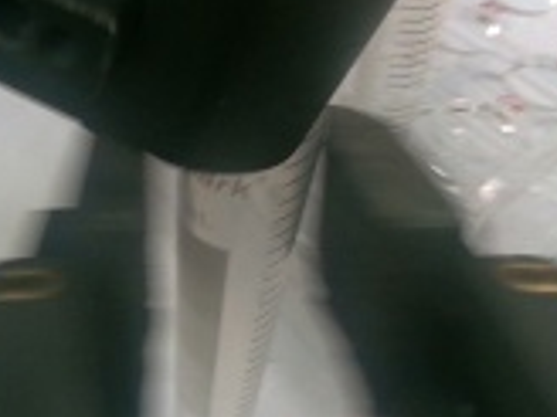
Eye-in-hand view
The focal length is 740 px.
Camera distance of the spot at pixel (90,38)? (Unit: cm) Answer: ~5 cm
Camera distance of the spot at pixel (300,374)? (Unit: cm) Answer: ~21 cm
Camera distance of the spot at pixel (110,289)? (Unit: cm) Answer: ~7 cm
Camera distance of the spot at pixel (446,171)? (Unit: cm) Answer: ~16 cm
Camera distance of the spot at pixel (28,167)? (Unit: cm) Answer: ~24 cm
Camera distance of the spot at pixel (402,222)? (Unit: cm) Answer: ~8 cm
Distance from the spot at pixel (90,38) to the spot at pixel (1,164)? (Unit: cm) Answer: ~21 cm
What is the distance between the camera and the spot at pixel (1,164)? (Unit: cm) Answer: ~24 cm
